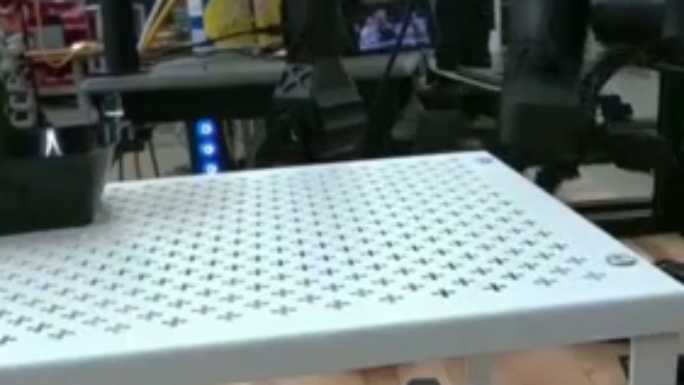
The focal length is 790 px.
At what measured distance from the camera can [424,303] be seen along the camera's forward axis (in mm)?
229

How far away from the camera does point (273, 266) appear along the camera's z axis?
0.274 meters

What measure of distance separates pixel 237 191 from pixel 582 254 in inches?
7.35

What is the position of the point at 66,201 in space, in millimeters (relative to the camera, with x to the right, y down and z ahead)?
(-119, 5, 351)

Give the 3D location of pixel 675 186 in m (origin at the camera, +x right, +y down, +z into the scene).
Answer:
(0.325, -0.006, 0.754)

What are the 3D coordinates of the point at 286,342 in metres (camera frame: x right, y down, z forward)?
(-0.015, 0.042, 0.217)

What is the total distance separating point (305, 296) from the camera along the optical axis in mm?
245

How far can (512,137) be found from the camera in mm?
582

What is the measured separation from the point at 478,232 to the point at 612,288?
7.1 centimetres

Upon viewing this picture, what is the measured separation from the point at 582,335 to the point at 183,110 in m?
0.936

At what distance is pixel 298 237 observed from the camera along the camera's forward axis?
308 millimetres

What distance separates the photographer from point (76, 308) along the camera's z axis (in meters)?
0.253

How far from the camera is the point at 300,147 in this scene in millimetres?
735

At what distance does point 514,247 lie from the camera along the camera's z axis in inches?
10.68

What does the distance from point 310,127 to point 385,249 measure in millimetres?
450

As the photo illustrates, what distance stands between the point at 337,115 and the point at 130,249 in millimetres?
434

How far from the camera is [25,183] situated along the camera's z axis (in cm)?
34.0
